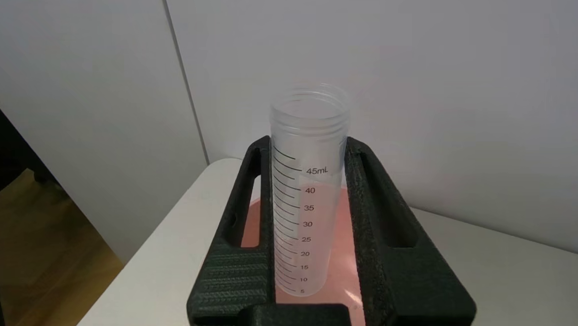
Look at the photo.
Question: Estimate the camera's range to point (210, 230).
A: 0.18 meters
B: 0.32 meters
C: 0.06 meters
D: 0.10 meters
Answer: B

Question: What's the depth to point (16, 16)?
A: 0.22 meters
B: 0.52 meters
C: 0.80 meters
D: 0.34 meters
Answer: D

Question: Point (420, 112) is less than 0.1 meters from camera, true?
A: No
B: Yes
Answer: A

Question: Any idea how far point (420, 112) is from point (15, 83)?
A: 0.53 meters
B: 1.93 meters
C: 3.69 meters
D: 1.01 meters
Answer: A

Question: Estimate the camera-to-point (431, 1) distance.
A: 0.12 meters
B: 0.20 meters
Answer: B

